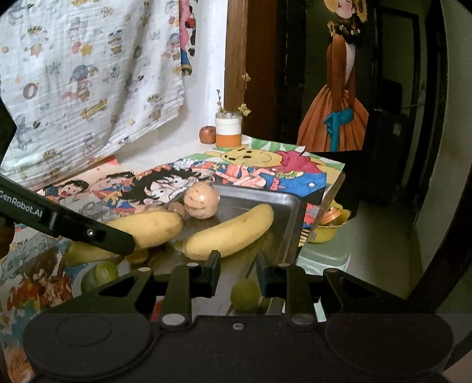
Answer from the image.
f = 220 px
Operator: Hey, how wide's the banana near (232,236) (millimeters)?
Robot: 37 millimeters or so.
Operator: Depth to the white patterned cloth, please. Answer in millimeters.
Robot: About 346 millimeters from the camera.
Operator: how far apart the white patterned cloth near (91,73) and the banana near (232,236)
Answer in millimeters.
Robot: They're about 469 millimeters apart.
